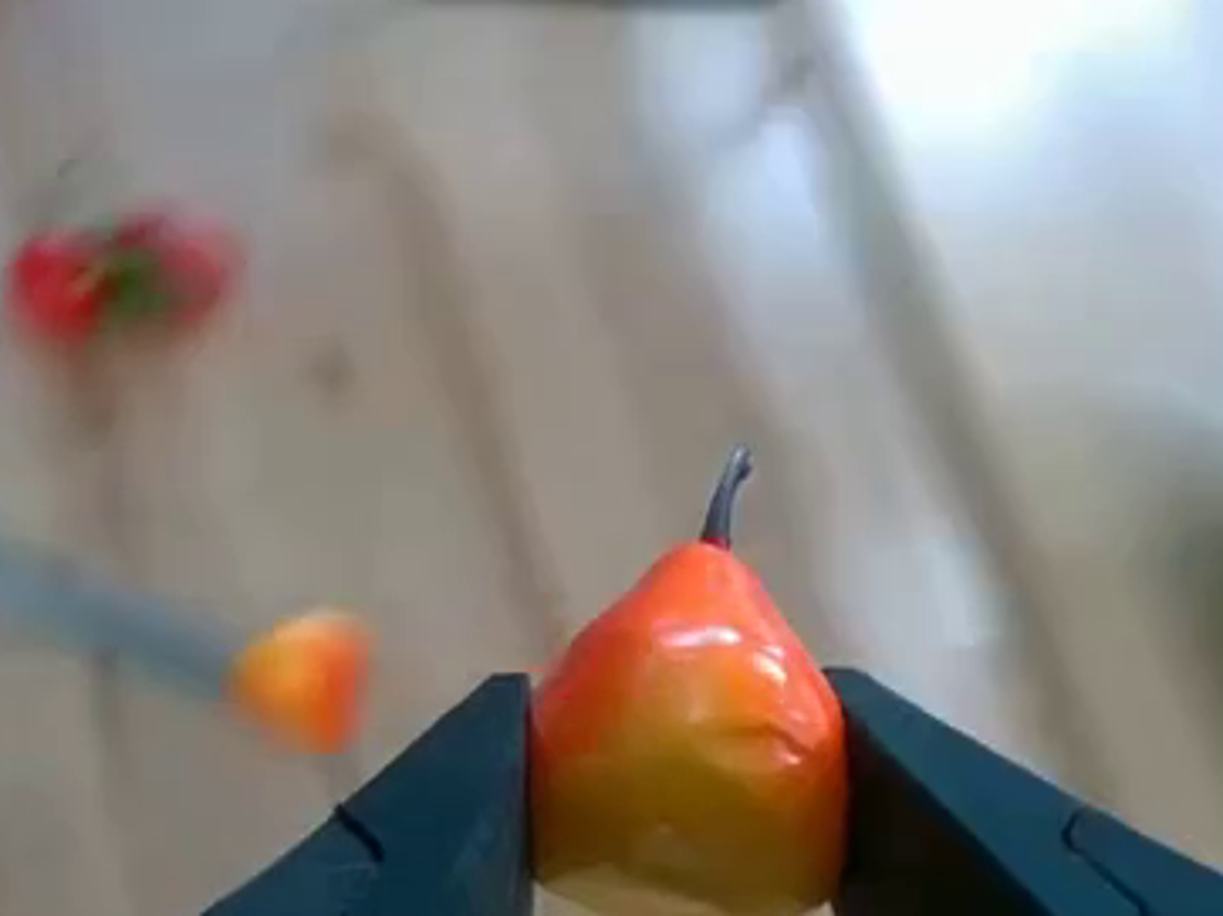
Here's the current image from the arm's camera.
From this view, does the red berry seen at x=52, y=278 appear wider than 1 cm? (Y/N) Answer: Y
To be centred horizontally in the shot, must the red berry move to the right or to the left? Answer: right
